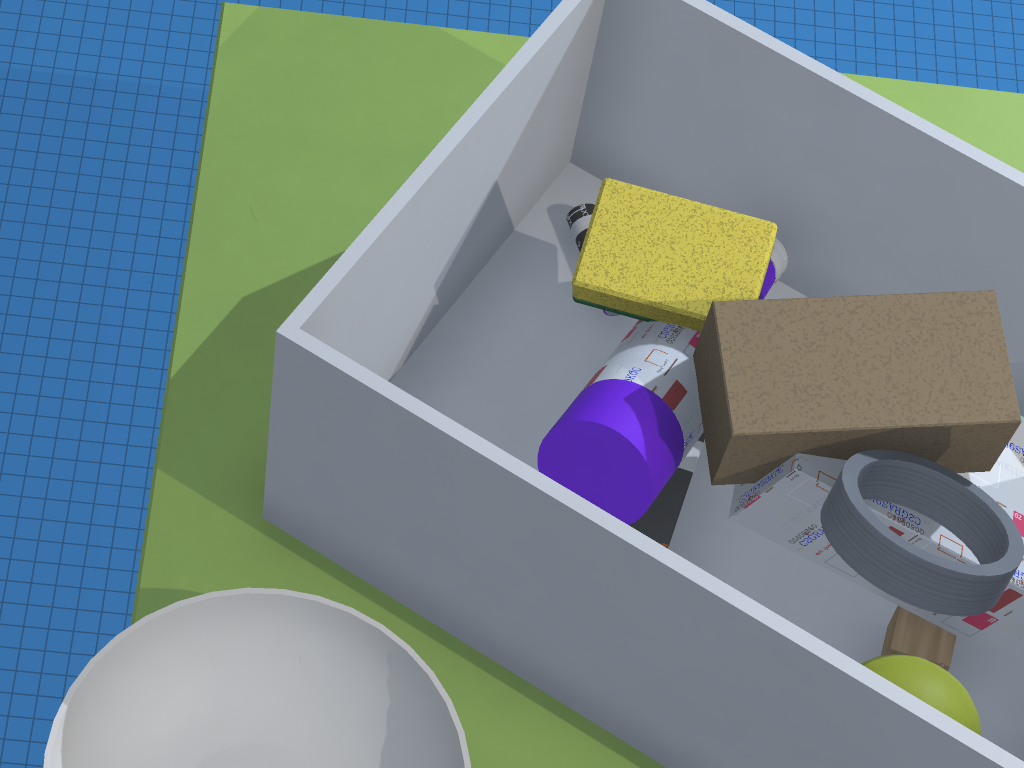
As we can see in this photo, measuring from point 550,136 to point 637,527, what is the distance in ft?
0.772

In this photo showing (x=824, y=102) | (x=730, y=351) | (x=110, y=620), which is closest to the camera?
(x=730, y=351)

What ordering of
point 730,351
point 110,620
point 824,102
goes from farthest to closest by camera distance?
point 110,620 → point 824,102 → point 730,351

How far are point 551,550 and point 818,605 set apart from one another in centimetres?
20.5

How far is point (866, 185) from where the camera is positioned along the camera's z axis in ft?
4.446

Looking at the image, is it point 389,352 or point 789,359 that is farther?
point 389,352

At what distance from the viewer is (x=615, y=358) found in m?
1.278

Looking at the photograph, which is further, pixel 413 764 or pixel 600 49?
pixel 600 49

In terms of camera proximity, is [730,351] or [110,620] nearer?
[730,351]

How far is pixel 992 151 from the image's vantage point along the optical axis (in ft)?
5.005

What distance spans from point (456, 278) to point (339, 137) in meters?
0.134

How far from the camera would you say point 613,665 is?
123.9 cm

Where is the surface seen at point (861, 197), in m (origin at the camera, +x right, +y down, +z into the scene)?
(0.183, -0.098, 1.364)

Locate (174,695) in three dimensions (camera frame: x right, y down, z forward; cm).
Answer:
(-16.3, 15.0, 125.5)

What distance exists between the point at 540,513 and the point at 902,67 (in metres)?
1.330

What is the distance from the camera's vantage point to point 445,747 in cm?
123.2

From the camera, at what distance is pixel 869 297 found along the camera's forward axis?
123.8cm

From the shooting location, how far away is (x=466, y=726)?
1.282m

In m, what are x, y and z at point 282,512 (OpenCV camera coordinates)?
(-0.116, 0.065, 1.317)

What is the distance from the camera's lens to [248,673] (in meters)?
1.266

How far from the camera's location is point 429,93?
4.921 feet

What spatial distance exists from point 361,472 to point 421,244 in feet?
0.424

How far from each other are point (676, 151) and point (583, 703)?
0.321 metres
